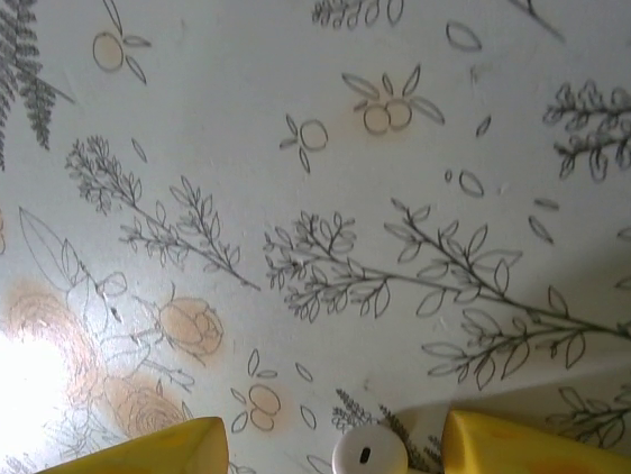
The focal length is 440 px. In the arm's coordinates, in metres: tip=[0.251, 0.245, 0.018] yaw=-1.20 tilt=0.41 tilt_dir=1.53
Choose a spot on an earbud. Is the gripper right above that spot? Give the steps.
Earbud: at (369, 459)
Going straight down, the gripper lands at: (347, 419)
Error right in the image ≈ 0.007 m
Error up in the image ≈ -0.003 m
Image right, in the arm's axes = (cos(yaw), sin(yaw)) = (cos(-1.20), sin(-1.20)) = (0.362, -0.932)
Image up, in the arm's axes = (-sin(yaw), cos(yaw)) = (0.932, 0.362)
Move = error right · image right + error up · image up = 0.007 · (0.362, -0.932) + (-0.003) · (0.932, 0.362) = (0.000, -0.008) m
Goal = tip + move = (0.251, 0.245) + (0.000, -0.008) = (0.251, 0.237) m
Length of the move = √(0.000² + (-0.008)²) = 0.008 m
Lined up (within 0.02 m)? 0.008 < 0.02, so yes
